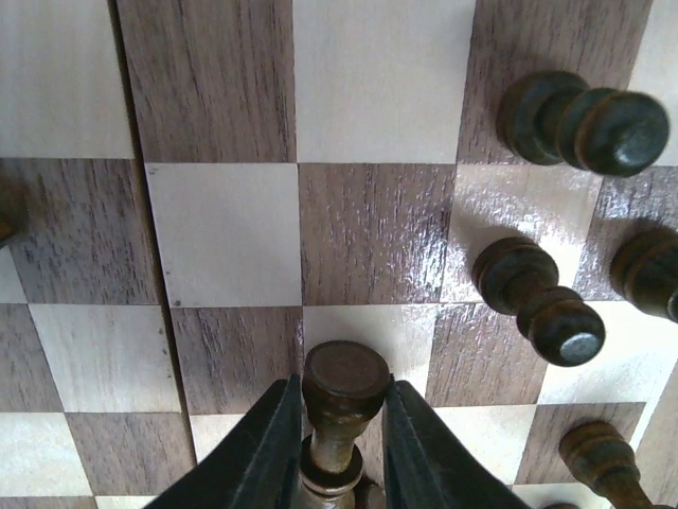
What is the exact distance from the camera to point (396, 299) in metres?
0.090

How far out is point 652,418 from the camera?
0.110 metres

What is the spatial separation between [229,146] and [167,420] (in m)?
0.069

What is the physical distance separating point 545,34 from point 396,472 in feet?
0.271

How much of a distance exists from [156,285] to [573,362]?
79 mm

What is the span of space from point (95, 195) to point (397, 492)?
80 millimetres

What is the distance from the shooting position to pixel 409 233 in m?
0.084

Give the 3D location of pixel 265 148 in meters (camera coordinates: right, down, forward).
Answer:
(-0.014, -0.020, 0.075)

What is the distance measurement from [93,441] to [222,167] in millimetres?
80

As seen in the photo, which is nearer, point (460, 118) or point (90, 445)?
point (460, 118)

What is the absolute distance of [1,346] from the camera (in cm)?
9.1

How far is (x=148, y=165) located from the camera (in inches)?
2.97

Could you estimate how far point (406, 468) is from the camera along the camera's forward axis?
6.6 cm

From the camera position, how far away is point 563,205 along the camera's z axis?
8.3 cm

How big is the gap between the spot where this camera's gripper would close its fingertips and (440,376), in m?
0.024

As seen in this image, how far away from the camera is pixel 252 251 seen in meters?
0.084

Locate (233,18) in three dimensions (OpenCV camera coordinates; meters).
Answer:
(-0.017, -0.038, 0.066)

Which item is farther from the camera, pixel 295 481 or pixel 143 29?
pixel 295 481

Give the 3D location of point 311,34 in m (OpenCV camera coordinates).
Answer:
(-0.005, -0.037, 0.068)

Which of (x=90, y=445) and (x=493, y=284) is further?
(x=90, y=445)

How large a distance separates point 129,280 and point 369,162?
0.178 feet

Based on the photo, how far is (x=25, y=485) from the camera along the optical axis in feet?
0.360

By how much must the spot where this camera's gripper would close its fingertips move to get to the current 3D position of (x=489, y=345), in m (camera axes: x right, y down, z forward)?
(0.034, -0.013, 0.001)

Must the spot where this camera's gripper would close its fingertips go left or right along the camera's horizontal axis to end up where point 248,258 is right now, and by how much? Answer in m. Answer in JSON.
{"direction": "left", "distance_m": 0.019}

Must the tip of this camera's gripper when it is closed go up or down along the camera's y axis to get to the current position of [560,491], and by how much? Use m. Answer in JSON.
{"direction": "down", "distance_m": 0.036}
